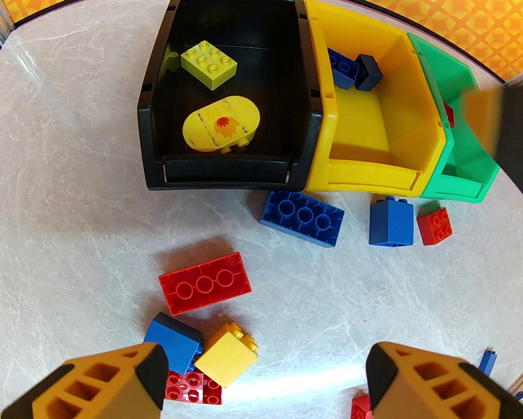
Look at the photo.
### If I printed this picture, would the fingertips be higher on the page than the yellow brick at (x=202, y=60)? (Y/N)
N

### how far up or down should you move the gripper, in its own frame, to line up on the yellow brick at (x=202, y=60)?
up: 11.4 cm

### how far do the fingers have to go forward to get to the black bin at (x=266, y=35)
23.2 cm

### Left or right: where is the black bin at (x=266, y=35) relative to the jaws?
right

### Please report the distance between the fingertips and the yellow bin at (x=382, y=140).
25.3 cm

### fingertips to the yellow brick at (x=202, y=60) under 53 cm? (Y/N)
Y

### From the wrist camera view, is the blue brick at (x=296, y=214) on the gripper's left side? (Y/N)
N

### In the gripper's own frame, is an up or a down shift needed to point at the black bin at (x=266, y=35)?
up

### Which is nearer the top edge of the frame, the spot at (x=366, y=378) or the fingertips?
the fingertips

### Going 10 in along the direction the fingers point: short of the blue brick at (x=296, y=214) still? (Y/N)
N

